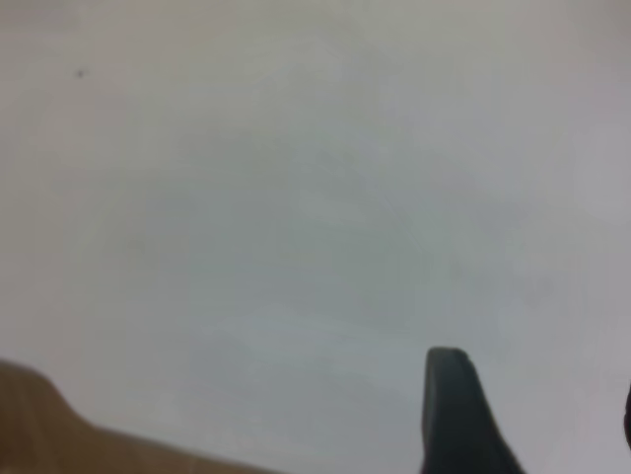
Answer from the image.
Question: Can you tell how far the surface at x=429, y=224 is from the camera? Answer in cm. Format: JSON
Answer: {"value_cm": 48}

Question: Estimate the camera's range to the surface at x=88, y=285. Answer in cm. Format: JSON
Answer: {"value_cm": 44}

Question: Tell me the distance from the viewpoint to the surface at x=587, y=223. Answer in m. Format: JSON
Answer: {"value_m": 0.50}

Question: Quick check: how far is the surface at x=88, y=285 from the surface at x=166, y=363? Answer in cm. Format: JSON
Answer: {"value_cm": 8}

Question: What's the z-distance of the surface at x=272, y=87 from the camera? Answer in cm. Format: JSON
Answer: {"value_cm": 53}

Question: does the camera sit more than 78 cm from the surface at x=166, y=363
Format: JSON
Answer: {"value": false}

